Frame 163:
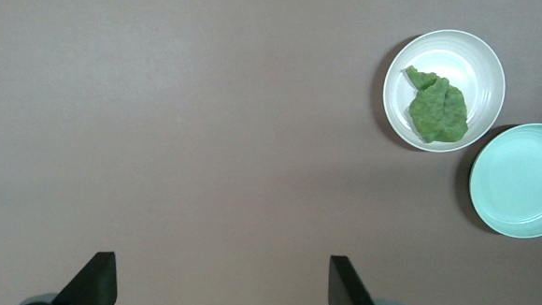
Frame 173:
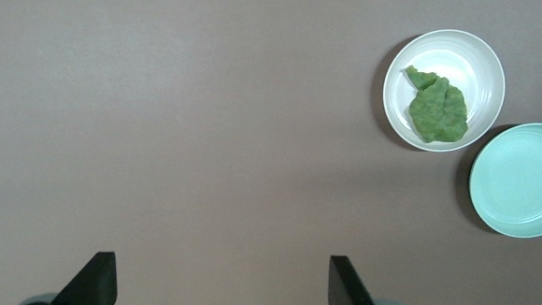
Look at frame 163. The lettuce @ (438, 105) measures 9.3 centimeters across.
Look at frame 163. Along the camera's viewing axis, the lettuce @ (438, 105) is 58.7 centimeters out.
